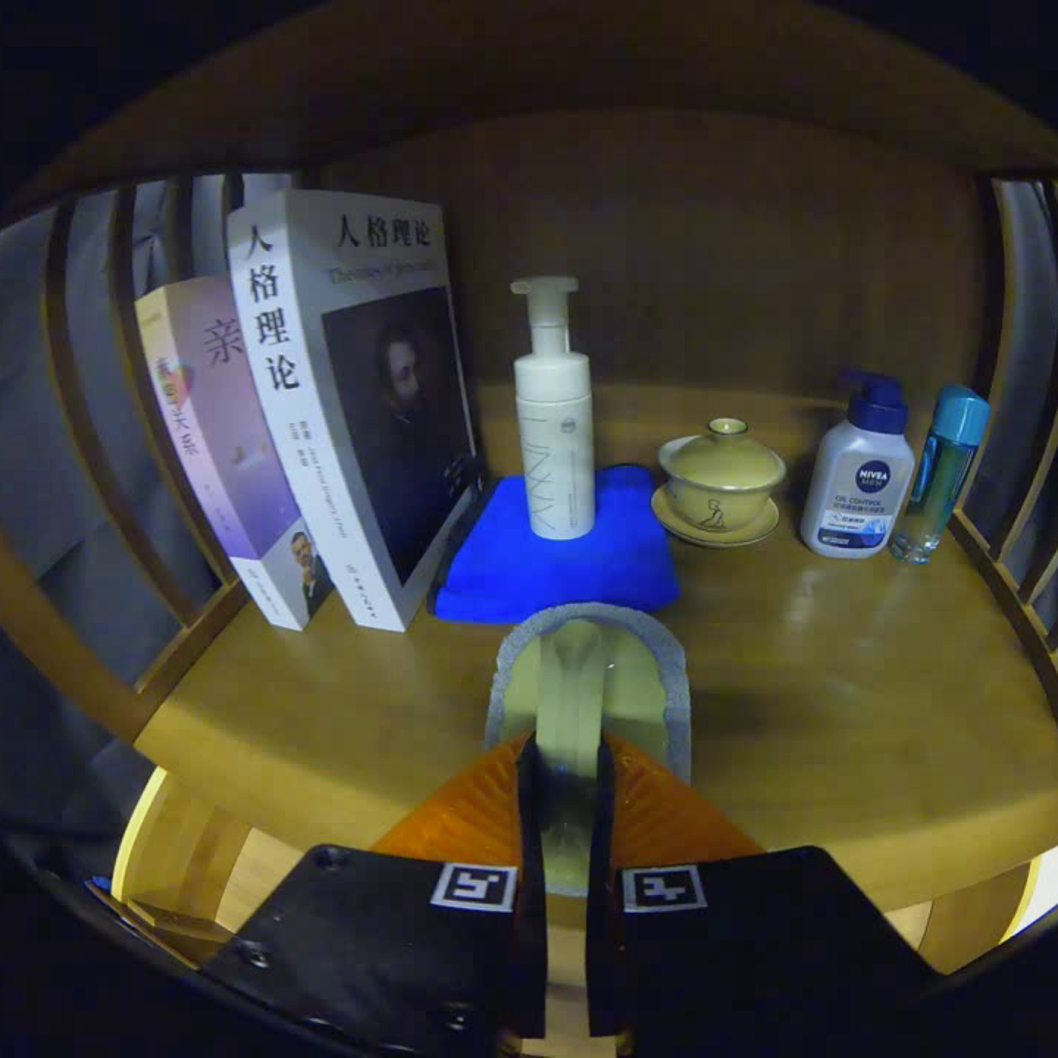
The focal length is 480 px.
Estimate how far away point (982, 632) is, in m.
0.220
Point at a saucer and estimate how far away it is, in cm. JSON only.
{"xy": [747, 534], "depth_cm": 29.4}
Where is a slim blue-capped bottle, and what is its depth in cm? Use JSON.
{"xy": [961, 409], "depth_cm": 20.3}
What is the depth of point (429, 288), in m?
0.239
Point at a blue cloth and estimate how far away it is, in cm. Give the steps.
Position in the image: (517, 575)
Opposite edges: (457, 553), (666, 535)
Apparent size = sqrt((666 - 457)**2 + (553 - 535)**2) = 210 px
Physical size ~ 12.4 cm
Depth = focal length * physical size / apparent size = 480 * 12.4 / 210 = 28.3 cm
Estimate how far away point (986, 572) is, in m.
0.254
